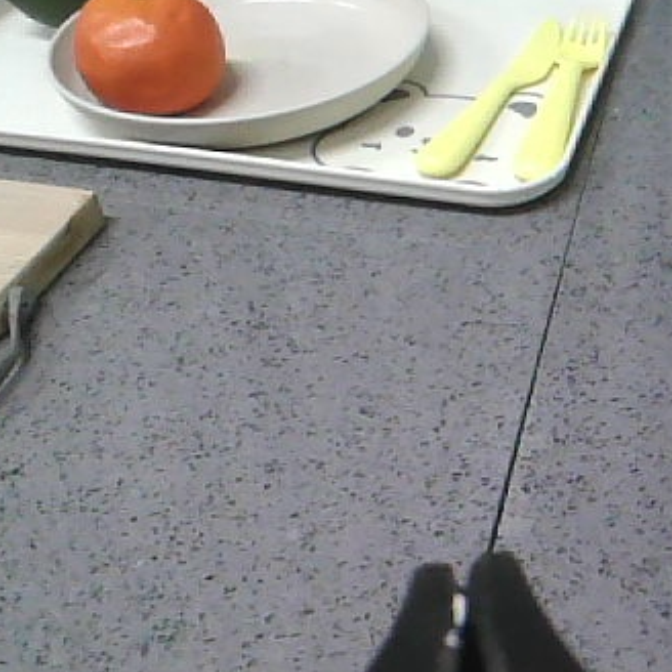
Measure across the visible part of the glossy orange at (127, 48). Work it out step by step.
Physical span ≈ 7.0 cm
Opposite edges: (72, 48), (224, 48)
Span in pixels = 224 - 72 = 152 px
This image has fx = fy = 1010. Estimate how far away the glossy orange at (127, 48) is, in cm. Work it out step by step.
Distance = focal length · physical span / span in pixels = 1010 · 7.0 / 152 = 46.5 cm
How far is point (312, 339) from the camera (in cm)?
39.0
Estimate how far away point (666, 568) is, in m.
0.30
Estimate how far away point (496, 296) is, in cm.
40.5
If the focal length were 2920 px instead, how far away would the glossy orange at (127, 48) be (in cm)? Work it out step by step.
Distance = focal length · physical span / span in pixels = 2920 · 7.0 / 152 = 134.5 cm
